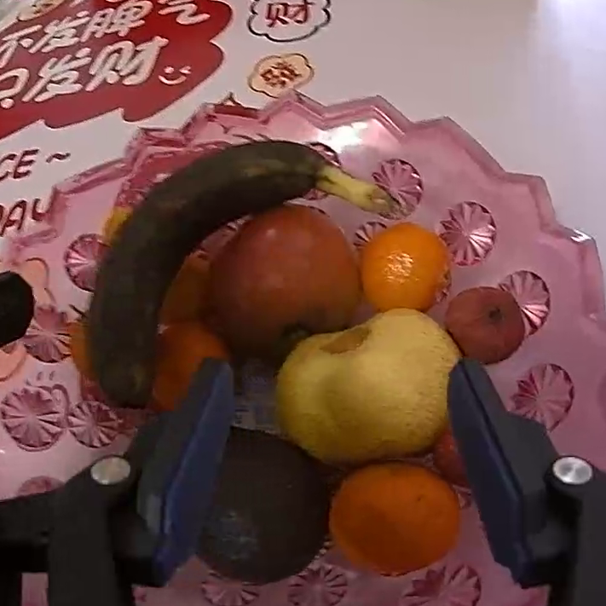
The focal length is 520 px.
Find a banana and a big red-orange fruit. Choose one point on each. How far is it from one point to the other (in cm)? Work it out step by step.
Banana: pixel (245, 180), depth: about 20.9 cm
Big red-orange fruit: pixel (287, 279), depth: about 20.8 cm
Gap in the image plane: about 4.4 cm
Depth gap = 20.9 - 20.8 = 0.1 cm
Total distance = sqrt(gap in the image plane^2 + depth gap^2) = sqrt(4.4^2 + 0.1^2) = 4.4 cm
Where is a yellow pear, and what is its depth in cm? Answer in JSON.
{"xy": [359, 395], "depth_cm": 17.0}
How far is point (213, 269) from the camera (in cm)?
22.4
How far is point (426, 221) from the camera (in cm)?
24.6
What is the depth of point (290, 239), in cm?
21.5
